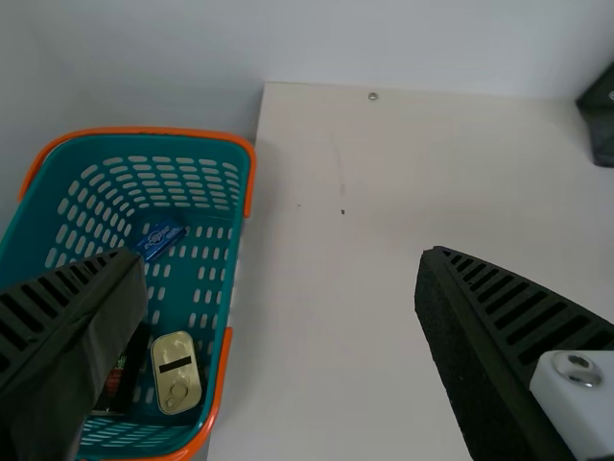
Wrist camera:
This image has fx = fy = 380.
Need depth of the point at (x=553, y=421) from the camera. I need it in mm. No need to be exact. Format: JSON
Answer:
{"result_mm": 61}
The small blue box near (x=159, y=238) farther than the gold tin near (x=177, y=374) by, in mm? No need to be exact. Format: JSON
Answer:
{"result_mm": 114}
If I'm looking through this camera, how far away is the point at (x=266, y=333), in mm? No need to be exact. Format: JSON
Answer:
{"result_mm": 423}
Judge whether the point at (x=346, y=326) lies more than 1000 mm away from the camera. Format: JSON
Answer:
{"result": false}
